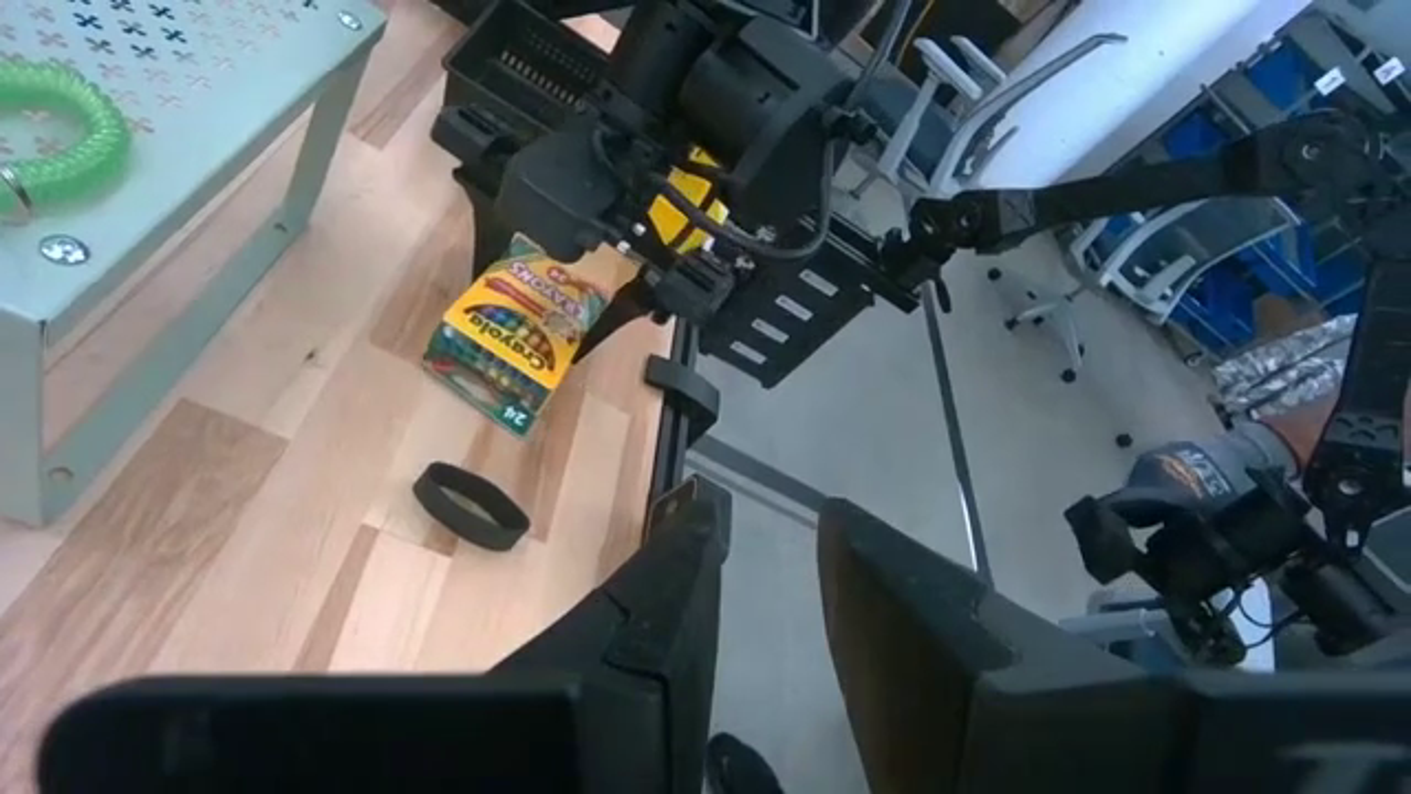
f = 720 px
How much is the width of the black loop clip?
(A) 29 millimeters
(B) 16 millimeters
(A)

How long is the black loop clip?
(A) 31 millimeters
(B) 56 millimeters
(B)

